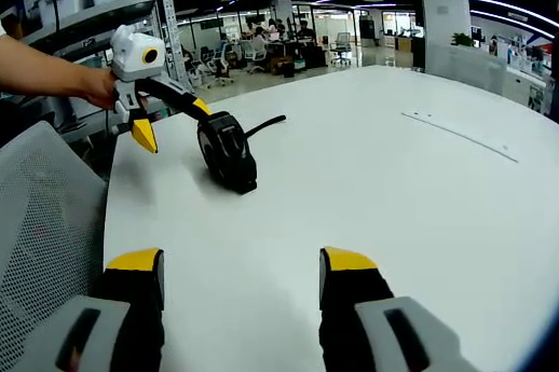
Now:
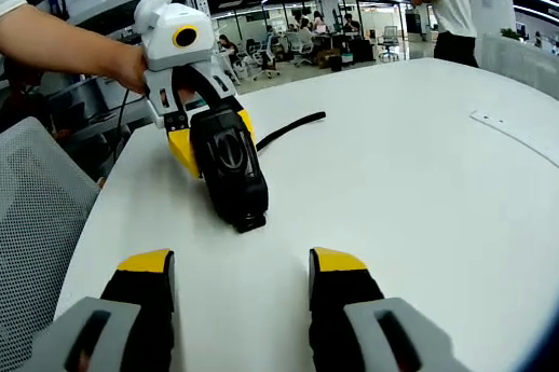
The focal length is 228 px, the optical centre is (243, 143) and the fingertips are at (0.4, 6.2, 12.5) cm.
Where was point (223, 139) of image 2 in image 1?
[231, 131]
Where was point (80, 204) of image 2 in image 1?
[92, 198]
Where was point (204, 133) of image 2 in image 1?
[215, 131]
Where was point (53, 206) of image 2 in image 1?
[68, 201]
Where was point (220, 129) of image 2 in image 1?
[225, 126]
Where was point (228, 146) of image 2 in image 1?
[233, 137]
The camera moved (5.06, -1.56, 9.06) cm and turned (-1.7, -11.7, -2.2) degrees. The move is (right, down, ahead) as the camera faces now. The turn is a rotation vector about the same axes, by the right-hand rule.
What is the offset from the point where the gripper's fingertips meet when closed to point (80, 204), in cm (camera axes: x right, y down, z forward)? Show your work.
Match in image 1: (92, 198)
Lens distortion: too large to triangulate
Estimated depth ~ 24.6 cm
Right of the camera ~ -22.3 cm
Down from the camera ~ 8.3 cm
Offset = (right, down, depth) - fingertips = (-22.3, 8.3, 24.6) - (0.4, 6.2, 12.5) = (-22.7, 2.1, 12.1) cm
Between the fingers? no
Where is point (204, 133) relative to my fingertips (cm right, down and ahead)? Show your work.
Match in image 1: (215, 131)
Lens distortion: small
Without the rotation = (215, 131) rotated by (1.7, 11.7, 2.2) degrees = (262, 124)
Disparity in x = 262 - 204 = 58 px
Pixels from centre = 262 - 243 = 19 px
Depth = (focal length * move right - pixels from centre * move ahead) / disparity = (228 * 5.06 - 19 * 9.06) / 58 = (1153.68 - 172.14) / 58 = 981.54 / 58 = 16.9 cm
Right of the camera = (x - centre x) * depth / focal length = (204 - 243) * 16.9 / 228 = -2.9 cm
Down from the camera = (y - centre y) * depth / focal length = (133 - 143) * 16.9 / 228 = -0.7 cm
Offset = (right, down, depth) - fingertips = (-2.9, -0.7, 16.9) - (0.4, 6.2, 12.5) = (-3.3, -6.9, 4.4) cm
Between the fingers? no
